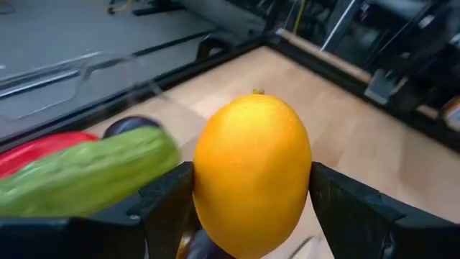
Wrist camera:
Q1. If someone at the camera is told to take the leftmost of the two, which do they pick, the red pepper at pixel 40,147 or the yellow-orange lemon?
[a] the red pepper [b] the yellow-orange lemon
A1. a

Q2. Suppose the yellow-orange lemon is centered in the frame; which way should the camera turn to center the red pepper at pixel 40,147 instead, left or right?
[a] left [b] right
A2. a

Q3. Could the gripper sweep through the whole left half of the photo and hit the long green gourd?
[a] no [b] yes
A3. b

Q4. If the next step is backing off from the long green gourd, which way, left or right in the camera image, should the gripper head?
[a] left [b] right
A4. b

